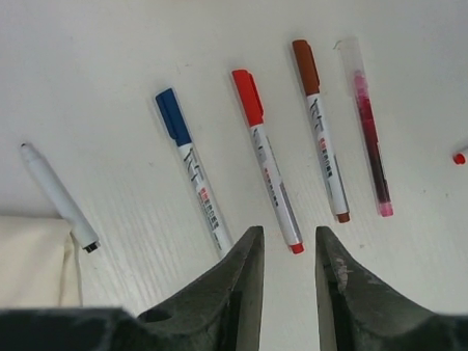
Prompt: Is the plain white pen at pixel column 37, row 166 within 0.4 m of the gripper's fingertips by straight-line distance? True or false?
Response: True

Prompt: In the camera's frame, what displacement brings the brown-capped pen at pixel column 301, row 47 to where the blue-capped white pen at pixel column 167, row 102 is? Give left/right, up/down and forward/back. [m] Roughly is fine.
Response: 0.09 m to the left, 0.04 m down, 0.02 m back

